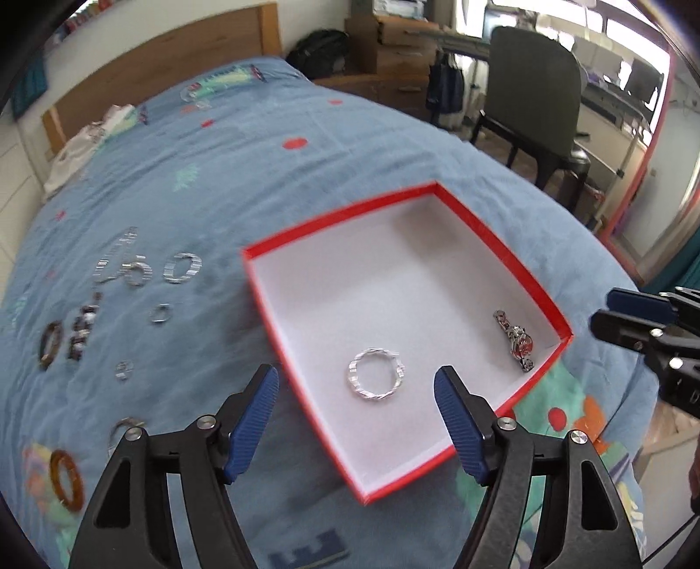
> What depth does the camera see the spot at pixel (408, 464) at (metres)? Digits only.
0.159
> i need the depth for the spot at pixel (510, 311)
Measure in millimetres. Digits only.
220
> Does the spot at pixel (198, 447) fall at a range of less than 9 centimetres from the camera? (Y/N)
Y
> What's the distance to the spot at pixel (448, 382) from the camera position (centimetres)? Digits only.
9.7
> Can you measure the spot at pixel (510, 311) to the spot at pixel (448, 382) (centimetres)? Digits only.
16.4
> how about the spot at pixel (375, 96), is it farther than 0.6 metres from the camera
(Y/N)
Y
